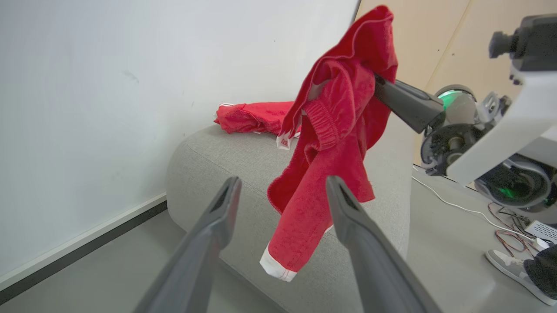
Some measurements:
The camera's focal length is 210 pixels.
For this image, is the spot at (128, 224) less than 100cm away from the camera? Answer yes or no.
Yes.
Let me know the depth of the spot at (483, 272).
75.7cm.
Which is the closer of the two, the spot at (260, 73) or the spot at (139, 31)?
The spot at (139, 31).
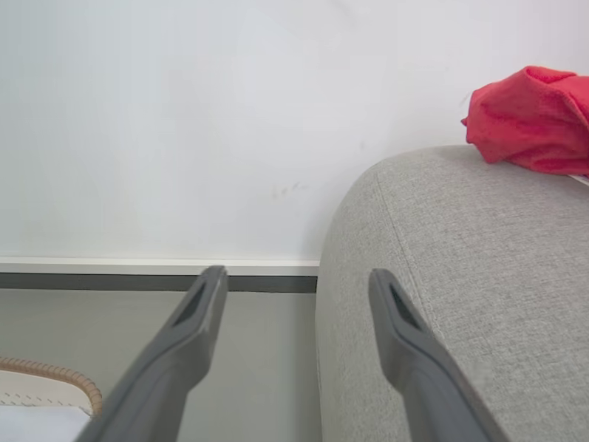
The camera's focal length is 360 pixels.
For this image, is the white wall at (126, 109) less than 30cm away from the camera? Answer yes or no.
No.
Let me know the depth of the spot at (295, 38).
42.6cm.
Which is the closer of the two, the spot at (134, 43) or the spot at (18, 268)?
The spot at (134, 43).
